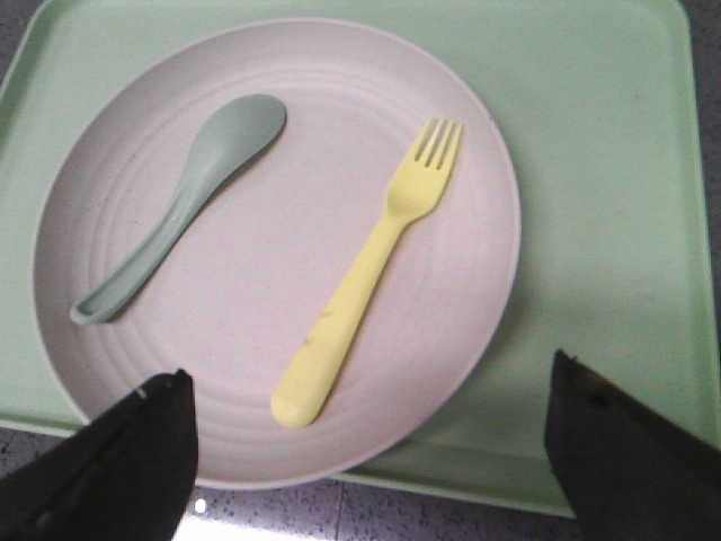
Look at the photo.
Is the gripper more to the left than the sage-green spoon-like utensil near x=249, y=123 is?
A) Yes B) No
B) No
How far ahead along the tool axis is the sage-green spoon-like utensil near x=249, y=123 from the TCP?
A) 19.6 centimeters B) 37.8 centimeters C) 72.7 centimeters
A) 19.6 centimeters
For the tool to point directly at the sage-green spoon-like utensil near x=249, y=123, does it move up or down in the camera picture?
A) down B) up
B) up
